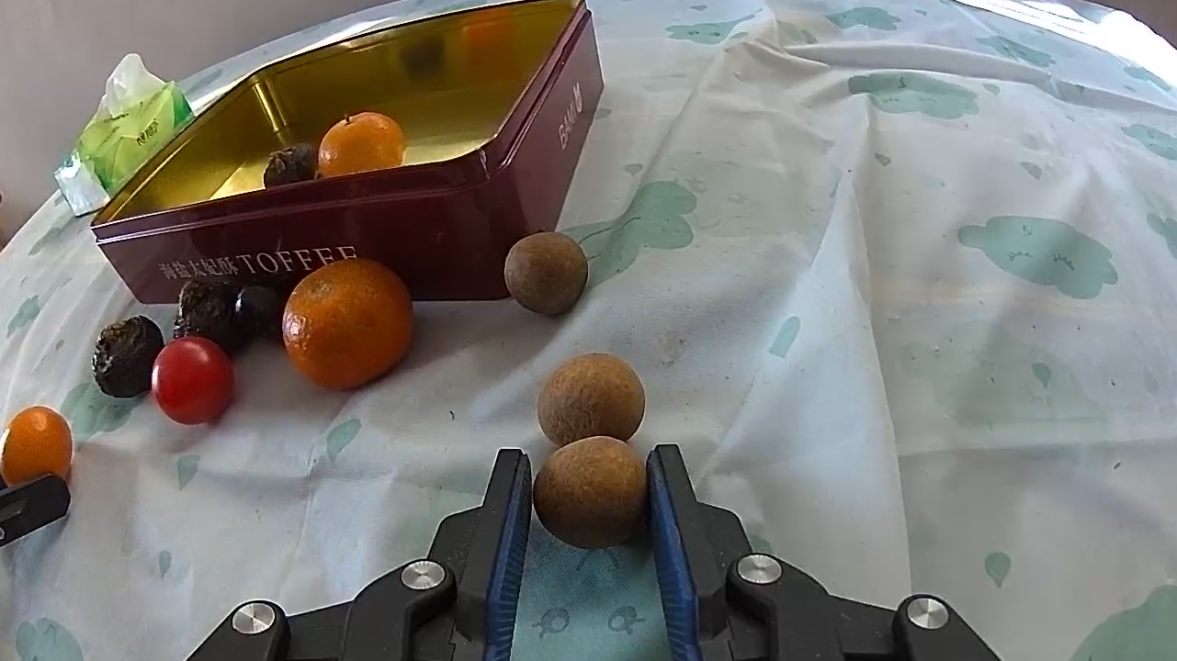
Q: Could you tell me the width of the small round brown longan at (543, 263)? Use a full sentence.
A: Width-wise, the small round brown longan at (543, 263) comes in at 1.0 inches.
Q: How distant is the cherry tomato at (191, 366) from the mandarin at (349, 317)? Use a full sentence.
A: The real-world distance between the mandarin at (349, 317) and the cherry tomato at (191, 366) is approximately 2.6 inches.
